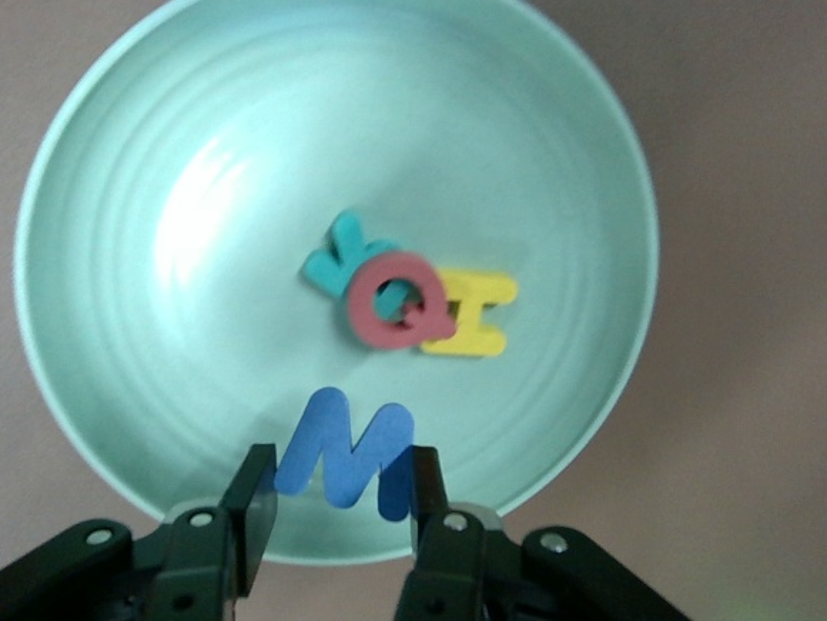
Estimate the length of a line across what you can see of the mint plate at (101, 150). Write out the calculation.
Real size ~ 19.2 cm
Edges: (15, 240), (657, 229)
Size in the image = sqrt((657 - 15)**2 + (240 - 229)**2) = 642 px
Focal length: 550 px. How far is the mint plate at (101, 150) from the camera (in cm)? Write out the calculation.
Distance from the camera = focal length * real size / size in the image = 550 * 19.2 / 642 = 16.4 cm
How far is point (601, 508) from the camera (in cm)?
25.1
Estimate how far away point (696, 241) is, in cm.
21.5
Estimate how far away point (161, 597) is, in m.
0.086
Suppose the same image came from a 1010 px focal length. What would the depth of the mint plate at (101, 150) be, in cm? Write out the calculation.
Distance from the camera = focal length * real size / size in the image = 1010 * 19.2 / 642 = 30.2 cm
